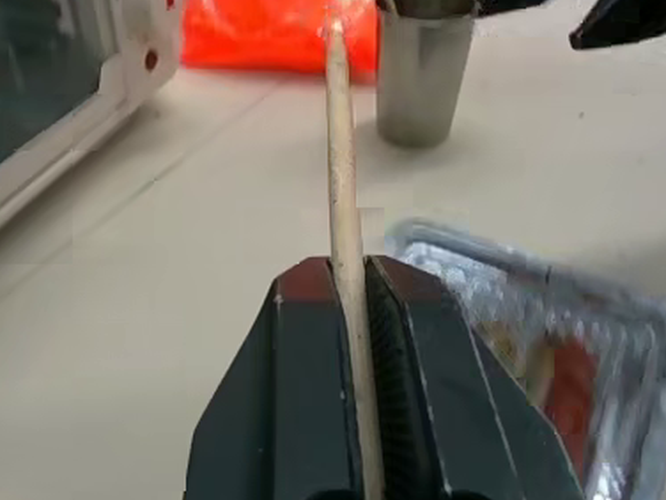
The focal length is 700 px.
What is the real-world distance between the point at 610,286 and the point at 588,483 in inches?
4.40

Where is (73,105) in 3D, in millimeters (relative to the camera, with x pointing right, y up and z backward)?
(-139, 77, -366)

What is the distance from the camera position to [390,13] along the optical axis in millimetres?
409

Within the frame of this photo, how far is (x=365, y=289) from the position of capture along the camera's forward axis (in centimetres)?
9.3

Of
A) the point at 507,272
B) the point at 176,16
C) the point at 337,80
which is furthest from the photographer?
the point at 176,16

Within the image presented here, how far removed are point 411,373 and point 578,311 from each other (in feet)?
0.88

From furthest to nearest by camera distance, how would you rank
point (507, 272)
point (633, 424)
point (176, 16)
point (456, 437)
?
point (176, 16), point (507, 272), point (633, 424), point (456, 437)

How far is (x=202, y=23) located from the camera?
1.693 feet

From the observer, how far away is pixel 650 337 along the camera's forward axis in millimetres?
303

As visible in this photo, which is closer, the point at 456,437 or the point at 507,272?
the point at 456,437

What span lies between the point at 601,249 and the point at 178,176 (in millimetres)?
237

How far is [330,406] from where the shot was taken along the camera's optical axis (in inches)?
2.58

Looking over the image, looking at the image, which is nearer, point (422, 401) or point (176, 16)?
point (422, 401)

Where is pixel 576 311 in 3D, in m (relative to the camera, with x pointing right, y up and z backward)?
(0.108, -0.027, -0.317)

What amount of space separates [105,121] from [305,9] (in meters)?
0.18

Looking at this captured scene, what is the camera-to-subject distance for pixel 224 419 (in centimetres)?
6.9

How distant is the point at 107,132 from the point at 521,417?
0.38 meters

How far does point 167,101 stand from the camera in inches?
19.19

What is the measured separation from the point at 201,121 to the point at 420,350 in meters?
0.41

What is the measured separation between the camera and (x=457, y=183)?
406 mm

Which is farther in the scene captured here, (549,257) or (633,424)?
(549,257)

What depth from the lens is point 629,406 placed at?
27.4 cm

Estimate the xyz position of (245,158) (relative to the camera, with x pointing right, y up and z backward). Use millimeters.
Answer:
(-54, 56, -427)
